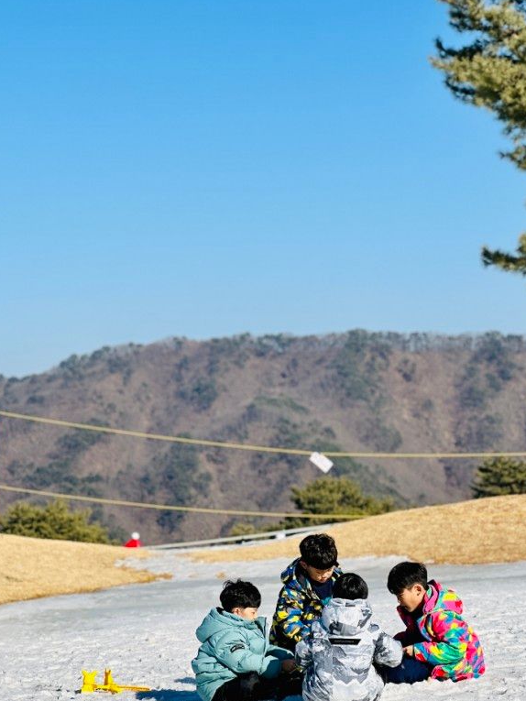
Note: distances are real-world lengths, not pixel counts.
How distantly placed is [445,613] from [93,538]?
27.8m

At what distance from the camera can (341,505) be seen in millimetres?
40642

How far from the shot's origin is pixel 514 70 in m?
20.7

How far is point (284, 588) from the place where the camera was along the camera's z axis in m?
7.22

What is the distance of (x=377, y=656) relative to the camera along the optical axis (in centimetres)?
638

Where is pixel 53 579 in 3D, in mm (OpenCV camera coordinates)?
(-3131, 3426, 17820)

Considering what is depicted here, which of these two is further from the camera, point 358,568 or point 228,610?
point 358,568

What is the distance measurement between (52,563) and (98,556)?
154cm

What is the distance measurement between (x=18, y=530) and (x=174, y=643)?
77.6 ft

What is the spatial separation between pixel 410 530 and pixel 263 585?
4.36 metres

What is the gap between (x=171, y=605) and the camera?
46.8 feet

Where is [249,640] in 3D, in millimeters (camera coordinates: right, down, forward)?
(-74, 1615, 6644)

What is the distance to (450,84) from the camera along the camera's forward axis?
2257 cm

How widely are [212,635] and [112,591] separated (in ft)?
34.4

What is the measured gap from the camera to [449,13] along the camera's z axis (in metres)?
22.9

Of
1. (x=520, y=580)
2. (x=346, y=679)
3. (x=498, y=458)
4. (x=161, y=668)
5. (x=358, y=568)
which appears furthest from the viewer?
(x=498, y=458)

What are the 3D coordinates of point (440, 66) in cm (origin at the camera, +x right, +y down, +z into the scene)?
(332, -532, 2244)

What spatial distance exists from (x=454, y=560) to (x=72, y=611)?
227 inches

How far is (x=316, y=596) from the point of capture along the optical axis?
7057 mm

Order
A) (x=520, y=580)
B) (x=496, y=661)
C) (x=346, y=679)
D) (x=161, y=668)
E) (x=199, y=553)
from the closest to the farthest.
1. (x=346, y=679)
2. (x=496, y=661)
3. (x=161, y=668)
4. (x=520, y=580)
5. (x=199, y=553)

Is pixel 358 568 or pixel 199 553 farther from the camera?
pixel 199 553

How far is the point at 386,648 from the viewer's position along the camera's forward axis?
6.35m
